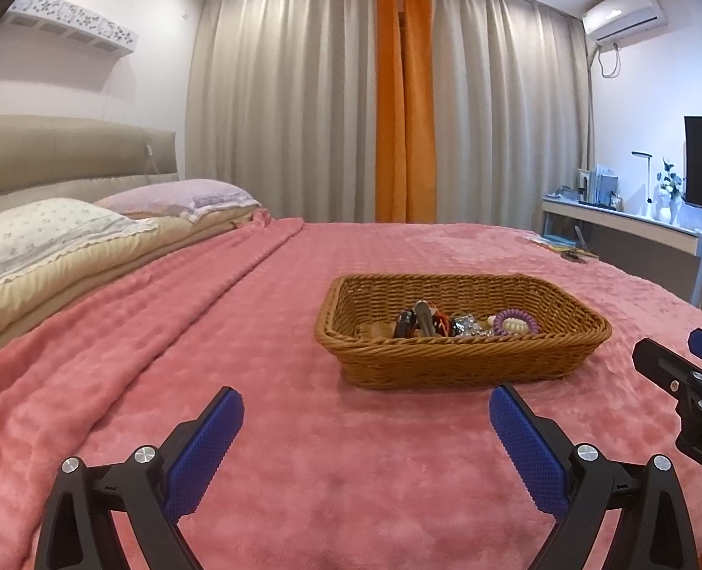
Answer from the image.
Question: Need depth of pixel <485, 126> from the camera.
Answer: 180.0 cm

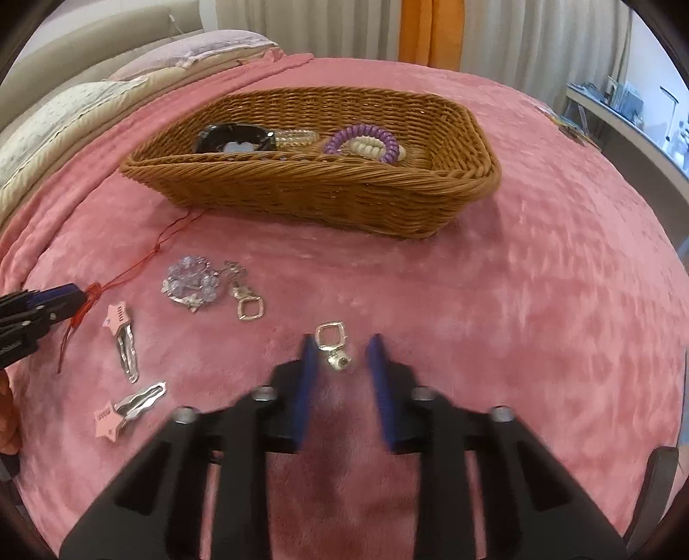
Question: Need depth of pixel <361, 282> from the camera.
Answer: 14.6 cm

